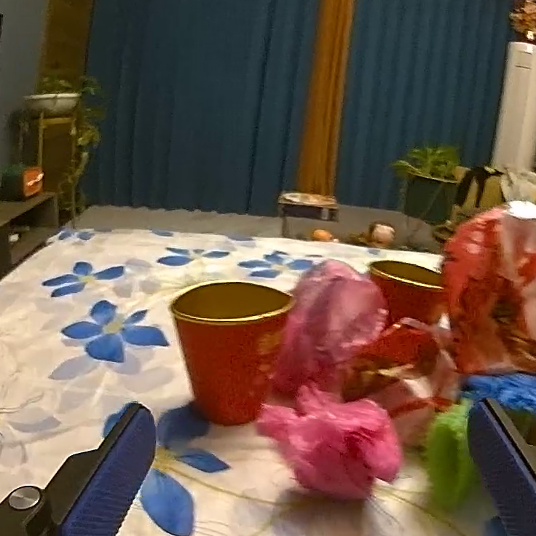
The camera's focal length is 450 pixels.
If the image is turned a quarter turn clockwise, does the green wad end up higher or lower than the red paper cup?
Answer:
lower
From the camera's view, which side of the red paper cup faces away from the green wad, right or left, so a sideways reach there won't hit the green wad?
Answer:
left
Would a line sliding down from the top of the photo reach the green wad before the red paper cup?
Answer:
no
